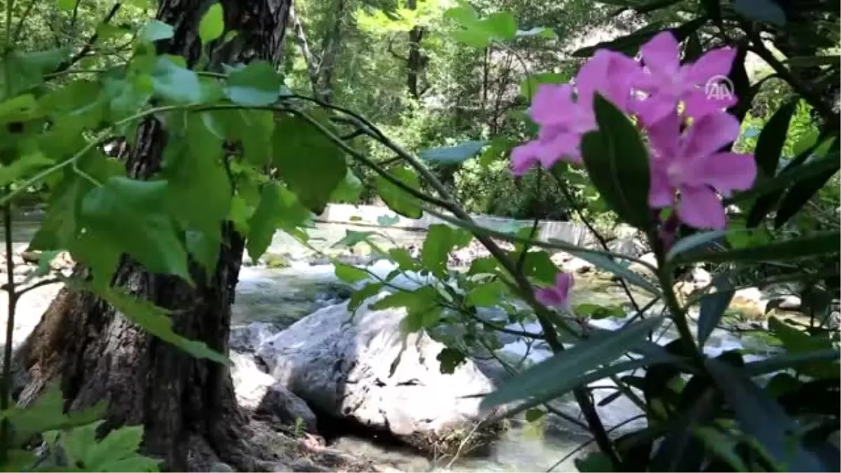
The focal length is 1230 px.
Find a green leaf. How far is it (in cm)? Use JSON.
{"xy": [570, 366], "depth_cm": 51.9}
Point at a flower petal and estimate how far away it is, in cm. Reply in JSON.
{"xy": [607, 78], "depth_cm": 52.3}
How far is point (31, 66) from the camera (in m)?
0.770
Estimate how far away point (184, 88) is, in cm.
67.8
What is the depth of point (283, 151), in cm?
72.1
